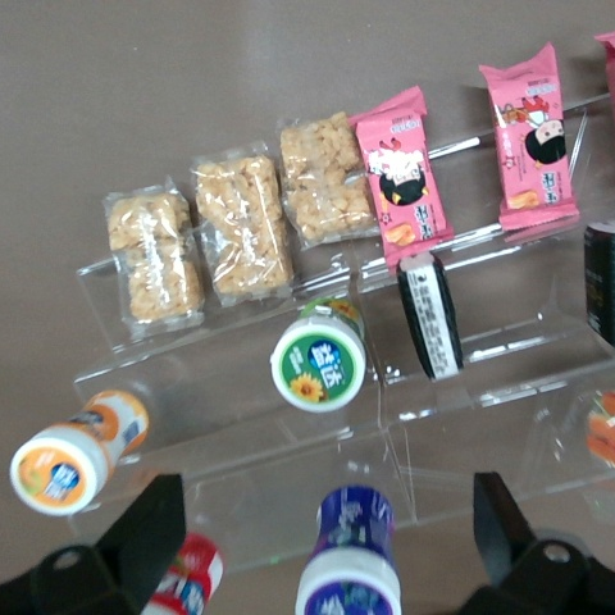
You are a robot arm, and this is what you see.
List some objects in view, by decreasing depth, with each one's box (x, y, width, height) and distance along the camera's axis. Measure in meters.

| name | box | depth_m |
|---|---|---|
| pink snack package | [351, 87, 103, 185] | 0.359 |
| pink snack package | [479, 44, 99, 187] | 0.349 |
| orange gum bottle | [10, 391, 139, 125] | 0.310 |
| black snack package | [397, 252, 66, 127] | 0.307 |

